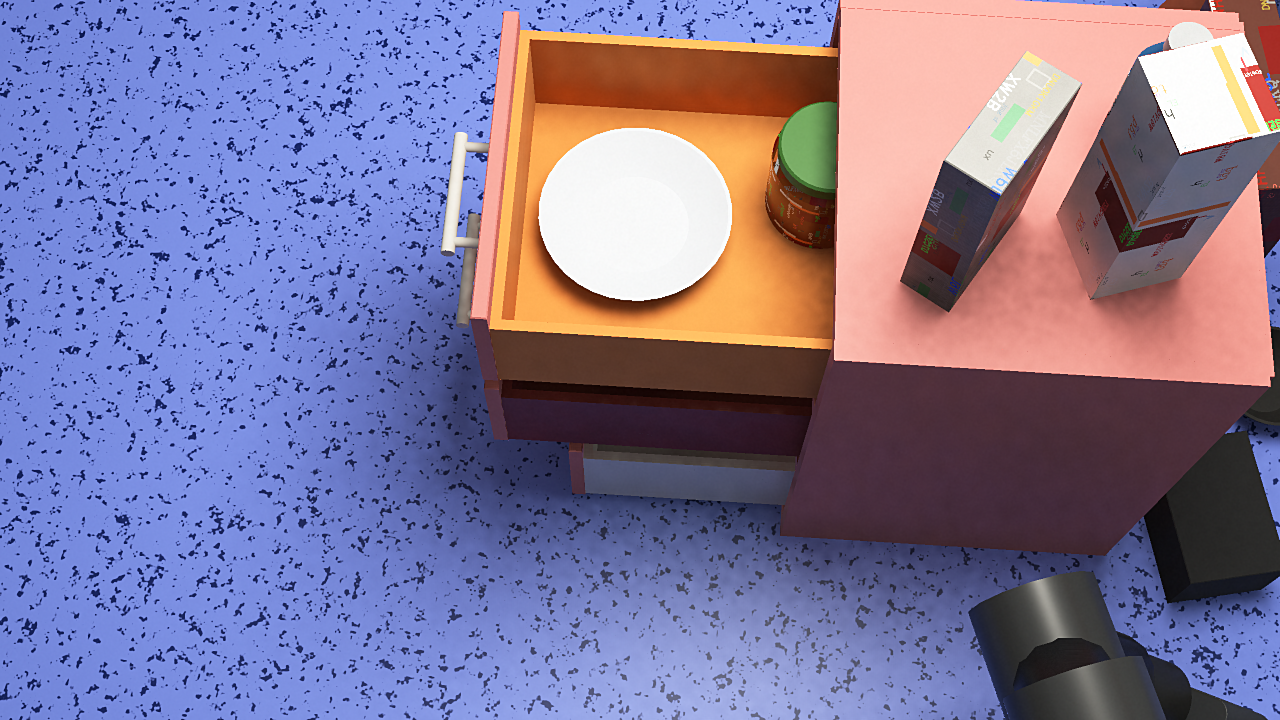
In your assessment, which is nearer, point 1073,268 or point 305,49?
point 1073,268

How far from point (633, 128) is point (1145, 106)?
46.3cm

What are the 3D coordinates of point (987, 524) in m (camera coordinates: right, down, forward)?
(0.310, 0.147, 1.499)

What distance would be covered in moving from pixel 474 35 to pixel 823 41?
36.8 centimetres

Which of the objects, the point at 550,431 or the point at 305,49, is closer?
the point at 550,431

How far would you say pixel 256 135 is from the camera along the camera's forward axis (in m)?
1.727

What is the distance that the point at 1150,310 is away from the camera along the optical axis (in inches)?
46.74

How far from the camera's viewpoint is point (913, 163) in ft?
4.035

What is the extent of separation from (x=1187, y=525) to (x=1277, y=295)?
30.4 centimetres

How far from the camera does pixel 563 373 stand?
129.3cm

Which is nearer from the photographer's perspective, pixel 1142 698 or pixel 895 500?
pixel 1142 698

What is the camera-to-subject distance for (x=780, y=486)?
1.516m

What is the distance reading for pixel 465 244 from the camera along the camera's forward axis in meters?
1.284

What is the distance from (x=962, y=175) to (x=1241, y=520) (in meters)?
0.640

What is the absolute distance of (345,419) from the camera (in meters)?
1.611

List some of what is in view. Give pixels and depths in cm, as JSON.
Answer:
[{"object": "box", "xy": [1215, 527], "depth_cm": 150.5}]

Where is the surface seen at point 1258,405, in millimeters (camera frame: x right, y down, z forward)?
(596, 44, 1621)

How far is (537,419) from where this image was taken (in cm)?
139.2
